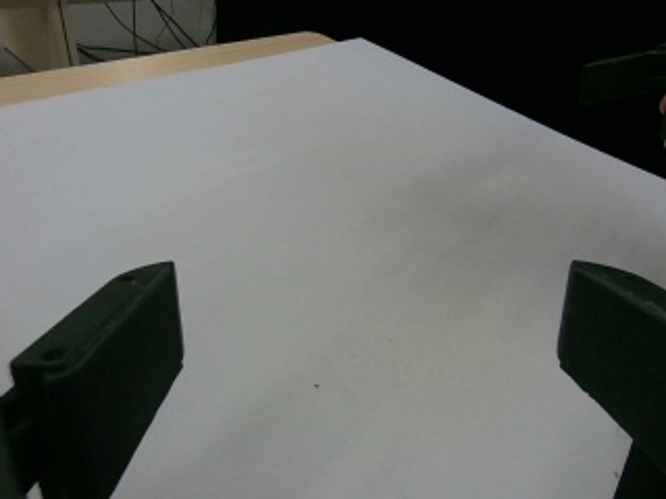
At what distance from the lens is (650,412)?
68 mm

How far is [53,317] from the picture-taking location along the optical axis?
0.244 meters

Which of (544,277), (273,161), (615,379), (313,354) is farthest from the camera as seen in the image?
(273,161)

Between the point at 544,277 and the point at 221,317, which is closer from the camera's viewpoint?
the point at 221,317

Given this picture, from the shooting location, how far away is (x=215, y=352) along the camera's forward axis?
9.76 inches

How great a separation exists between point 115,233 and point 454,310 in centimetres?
23.2

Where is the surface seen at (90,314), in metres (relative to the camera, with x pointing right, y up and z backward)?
(-0.037, -0.010, -0.069)

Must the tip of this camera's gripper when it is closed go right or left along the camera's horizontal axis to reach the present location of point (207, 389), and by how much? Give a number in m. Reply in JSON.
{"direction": "left", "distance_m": 0.074}

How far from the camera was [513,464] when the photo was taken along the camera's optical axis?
0.232m

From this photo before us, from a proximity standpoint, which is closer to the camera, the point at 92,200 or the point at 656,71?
the point at 656,71

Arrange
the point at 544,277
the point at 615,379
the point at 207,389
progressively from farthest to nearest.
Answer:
1. the point at 544,277
2. the point at 207,389
3. the point at 615,379

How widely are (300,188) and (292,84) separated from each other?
20.6cm

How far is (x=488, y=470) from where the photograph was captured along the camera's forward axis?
0.227 metres

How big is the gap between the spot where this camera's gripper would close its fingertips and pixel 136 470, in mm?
156

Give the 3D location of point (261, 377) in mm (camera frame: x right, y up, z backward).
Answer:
(-38, -68, -242)

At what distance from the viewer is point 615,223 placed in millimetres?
426

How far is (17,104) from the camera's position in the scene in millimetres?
385

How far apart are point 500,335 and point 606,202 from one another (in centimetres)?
25.4

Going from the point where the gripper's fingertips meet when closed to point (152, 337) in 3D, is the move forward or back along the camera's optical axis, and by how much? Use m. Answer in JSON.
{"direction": "back", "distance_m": 0.037}

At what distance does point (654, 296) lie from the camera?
2.83 inches

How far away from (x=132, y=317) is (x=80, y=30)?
70.35 inches

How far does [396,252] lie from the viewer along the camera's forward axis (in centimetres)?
33.9

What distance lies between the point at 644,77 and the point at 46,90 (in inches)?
20.11

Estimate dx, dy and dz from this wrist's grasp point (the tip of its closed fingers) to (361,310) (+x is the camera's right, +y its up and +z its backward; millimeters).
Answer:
(8, -32, -176)

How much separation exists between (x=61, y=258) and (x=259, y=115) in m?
0.247

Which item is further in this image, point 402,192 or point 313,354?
point 402,192

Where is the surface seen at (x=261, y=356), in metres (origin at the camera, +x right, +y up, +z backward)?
(-0.040, -0.059, -0.251)
